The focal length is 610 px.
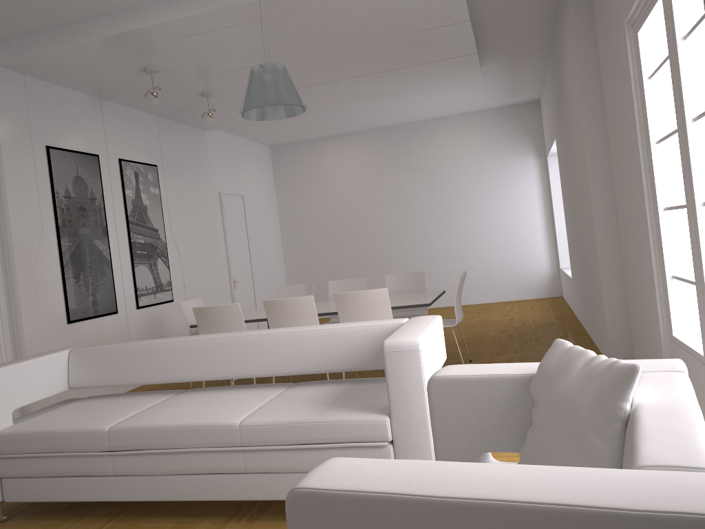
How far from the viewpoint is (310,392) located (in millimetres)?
3351

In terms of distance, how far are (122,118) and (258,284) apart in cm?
435

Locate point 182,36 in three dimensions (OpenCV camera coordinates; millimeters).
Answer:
(-1507, -1899, 5399)

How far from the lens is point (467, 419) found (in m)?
1.98

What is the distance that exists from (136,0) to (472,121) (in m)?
7.34

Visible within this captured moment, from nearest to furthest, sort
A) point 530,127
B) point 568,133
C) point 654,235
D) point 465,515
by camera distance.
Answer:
1. point 465,515
2. point 654,235
3. point 568,133
4. point 530,127

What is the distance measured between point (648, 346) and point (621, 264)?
3.11ft

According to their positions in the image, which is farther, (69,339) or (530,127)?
(530,127)

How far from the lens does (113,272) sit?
681cm

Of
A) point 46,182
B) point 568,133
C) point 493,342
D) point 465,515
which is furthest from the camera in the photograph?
point 493,342

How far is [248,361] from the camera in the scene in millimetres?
3622

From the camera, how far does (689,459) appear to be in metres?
1.10

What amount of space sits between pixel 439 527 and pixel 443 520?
2cm

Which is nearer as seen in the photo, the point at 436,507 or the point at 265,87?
the point at 436,507

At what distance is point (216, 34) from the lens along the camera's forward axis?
5.45 metres

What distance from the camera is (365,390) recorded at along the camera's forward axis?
326cm

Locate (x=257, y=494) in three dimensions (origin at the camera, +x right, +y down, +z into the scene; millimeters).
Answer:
(-463, 1178, 2966)

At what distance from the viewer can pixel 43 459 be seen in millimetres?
3279

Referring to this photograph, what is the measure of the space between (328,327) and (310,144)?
884cm

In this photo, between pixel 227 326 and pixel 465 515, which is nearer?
pixel 465 515

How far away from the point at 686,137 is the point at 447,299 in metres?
8.57

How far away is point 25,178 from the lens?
5740mm

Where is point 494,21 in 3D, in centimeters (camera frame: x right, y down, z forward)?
(151, -244, 649)
